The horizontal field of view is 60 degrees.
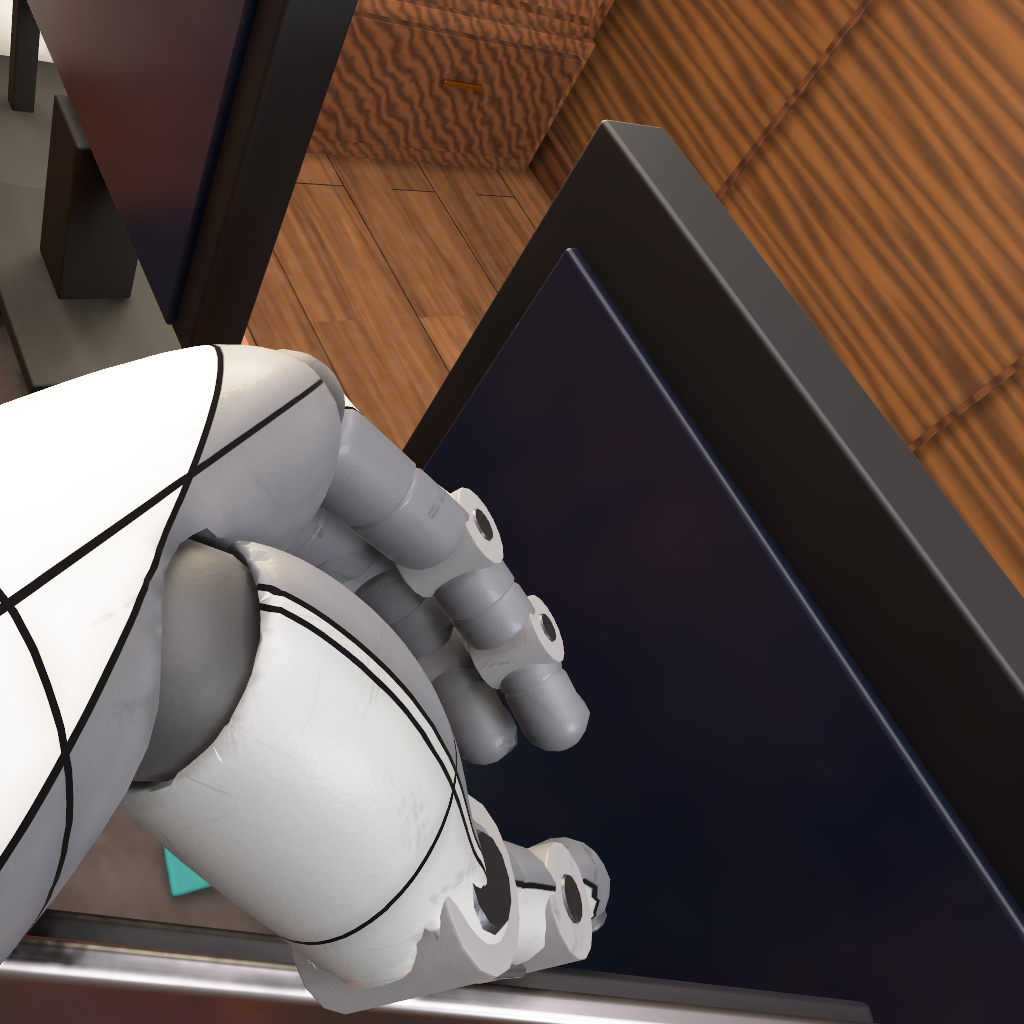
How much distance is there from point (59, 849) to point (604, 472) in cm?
24.6

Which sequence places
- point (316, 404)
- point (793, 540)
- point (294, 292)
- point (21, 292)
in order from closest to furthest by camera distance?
1. point (316, 404)
2. point (793, 540)
3. point (21, 292)
4. point (294, 292)

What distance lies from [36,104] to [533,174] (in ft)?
7.053

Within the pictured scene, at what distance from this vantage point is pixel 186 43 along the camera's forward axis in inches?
15.89

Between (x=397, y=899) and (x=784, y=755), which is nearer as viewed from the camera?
(x=397, y=899)

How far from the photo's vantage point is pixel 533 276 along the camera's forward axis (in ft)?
1.043

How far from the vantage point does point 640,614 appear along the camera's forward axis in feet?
0.978

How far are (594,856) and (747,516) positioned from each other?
0.124m

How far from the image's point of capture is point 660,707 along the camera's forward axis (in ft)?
0.978

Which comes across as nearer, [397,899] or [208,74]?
[397,899]

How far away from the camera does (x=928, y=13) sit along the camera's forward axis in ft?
6.003

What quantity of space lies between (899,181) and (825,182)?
180mm

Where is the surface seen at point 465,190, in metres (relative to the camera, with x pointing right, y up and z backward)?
(-0.130, 0.897, -2.480)

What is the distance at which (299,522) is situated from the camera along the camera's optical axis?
0.381ft

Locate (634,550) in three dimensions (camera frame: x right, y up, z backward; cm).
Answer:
(4.1, -1.3, -29.5)

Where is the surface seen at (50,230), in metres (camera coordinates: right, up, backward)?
(-0.319, 0.194, -0.614)

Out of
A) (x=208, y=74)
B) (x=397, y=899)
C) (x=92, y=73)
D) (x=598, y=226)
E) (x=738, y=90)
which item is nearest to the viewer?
(x=397, y=899)

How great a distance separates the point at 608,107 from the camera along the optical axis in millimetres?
2524

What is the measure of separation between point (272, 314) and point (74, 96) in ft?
4.469

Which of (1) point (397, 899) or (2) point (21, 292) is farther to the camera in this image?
(2) point (21, 292)

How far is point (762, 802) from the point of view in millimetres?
271

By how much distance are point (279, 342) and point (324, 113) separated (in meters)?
0.680

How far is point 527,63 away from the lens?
2302mm
